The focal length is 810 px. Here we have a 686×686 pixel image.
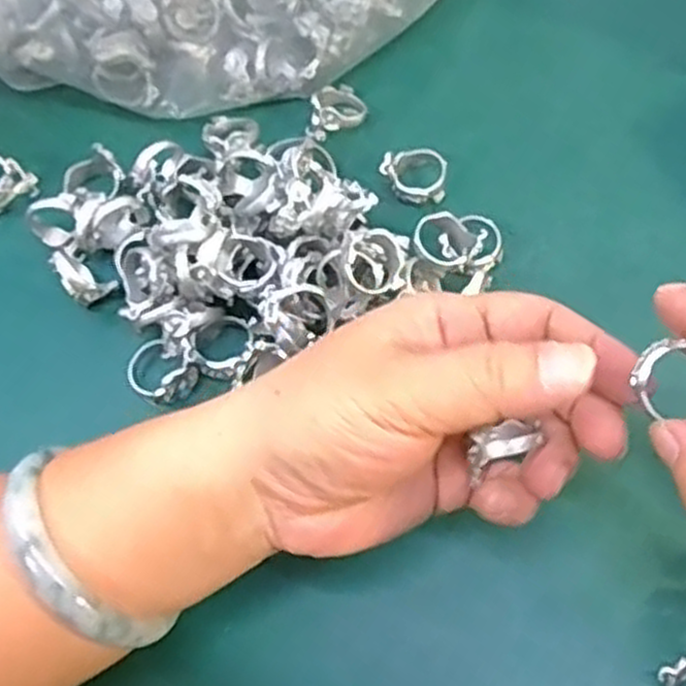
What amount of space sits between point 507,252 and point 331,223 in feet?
0.247

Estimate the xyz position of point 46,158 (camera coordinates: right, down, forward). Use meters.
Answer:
(-0.135, -0.086, 0.395)

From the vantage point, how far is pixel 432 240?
326 mm

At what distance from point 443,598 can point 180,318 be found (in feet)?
0.477

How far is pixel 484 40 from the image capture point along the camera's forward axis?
1.294ft

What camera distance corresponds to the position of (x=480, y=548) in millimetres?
287

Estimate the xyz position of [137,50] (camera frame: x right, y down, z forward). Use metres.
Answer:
(-0.090, -0.131, 0.374)

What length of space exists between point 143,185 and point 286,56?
92 mm

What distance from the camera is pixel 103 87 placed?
38.5 cm

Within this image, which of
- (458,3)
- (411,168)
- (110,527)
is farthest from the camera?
(458,3)

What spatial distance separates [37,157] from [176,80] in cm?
7.4

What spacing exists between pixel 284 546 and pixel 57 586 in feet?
0.201

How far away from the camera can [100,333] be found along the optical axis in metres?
0.348

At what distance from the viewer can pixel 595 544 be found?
0.282 m

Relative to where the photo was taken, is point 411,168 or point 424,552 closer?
point 424,552

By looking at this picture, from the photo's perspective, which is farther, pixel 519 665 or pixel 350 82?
pixel 350 82

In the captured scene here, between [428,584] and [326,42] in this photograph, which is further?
[326,42]

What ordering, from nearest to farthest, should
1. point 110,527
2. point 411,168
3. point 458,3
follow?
1. point 110,527
2. point 411,168
3. point 458,3

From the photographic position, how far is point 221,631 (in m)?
0.285

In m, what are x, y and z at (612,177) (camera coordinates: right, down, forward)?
(0.121, -0.074, 0.347)

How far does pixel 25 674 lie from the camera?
0.252 meters

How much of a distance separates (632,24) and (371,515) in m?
0.295

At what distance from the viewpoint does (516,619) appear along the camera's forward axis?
0.913ft
